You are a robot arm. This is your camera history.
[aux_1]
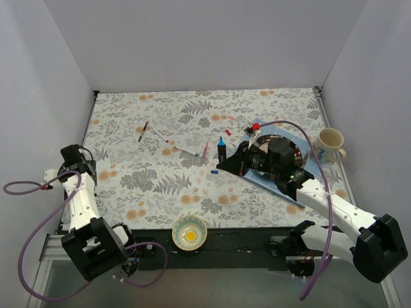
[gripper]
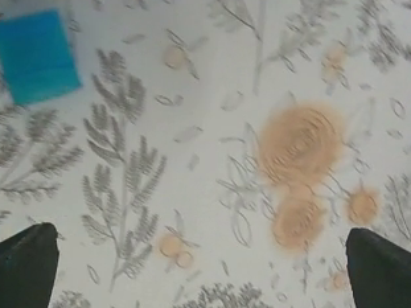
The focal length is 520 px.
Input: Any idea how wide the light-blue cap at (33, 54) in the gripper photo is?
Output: 2.6cm
